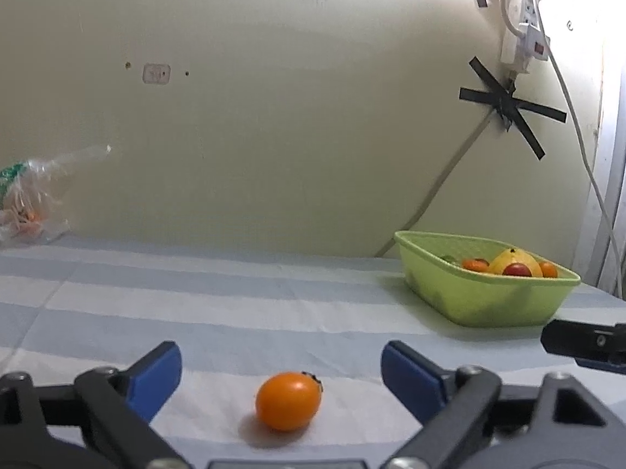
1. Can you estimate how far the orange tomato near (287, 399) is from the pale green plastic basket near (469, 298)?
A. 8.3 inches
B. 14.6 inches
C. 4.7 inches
A
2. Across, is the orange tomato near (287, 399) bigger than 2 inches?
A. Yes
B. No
B
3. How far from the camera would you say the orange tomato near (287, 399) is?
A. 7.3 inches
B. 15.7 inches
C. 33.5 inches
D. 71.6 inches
A
